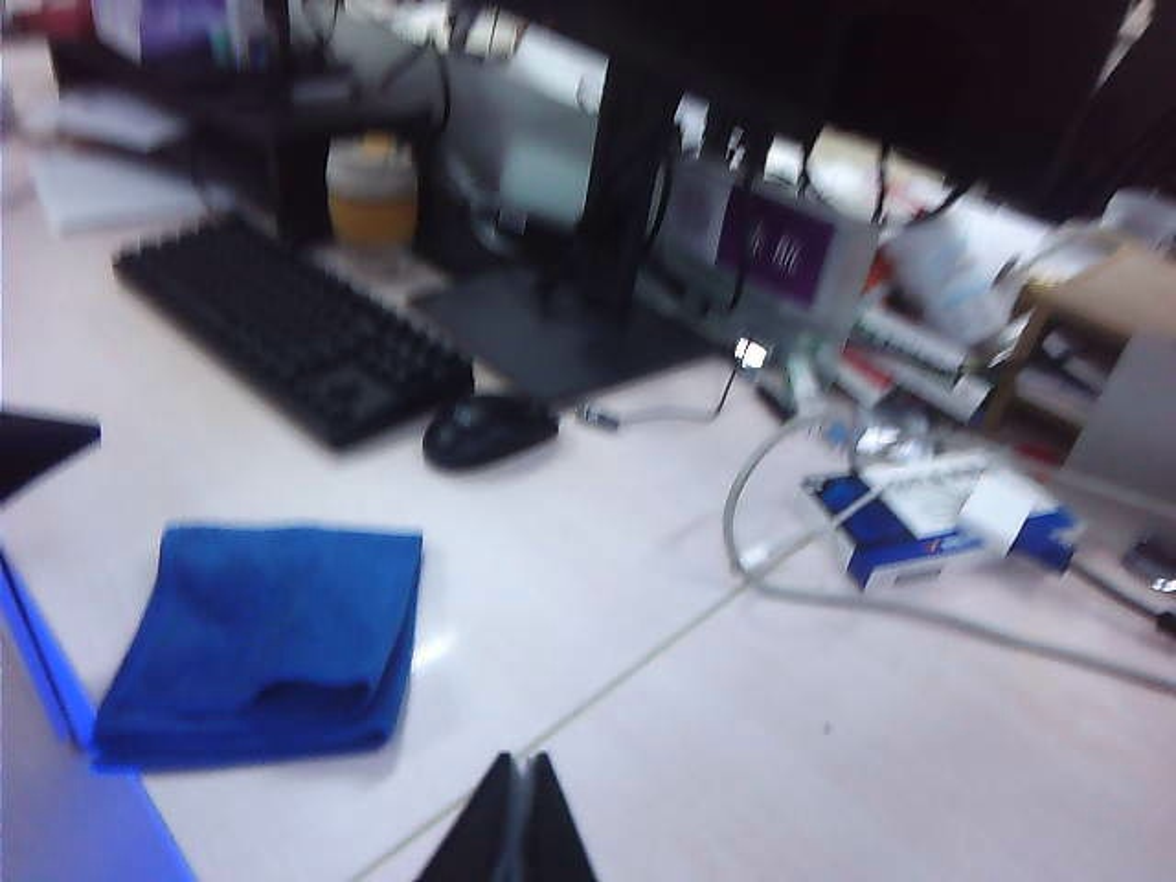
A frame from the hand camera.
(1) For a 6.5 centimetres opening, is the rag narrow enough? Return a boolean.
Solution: False
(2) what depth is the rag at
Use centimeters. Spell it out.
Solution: Forty-five centimetres.
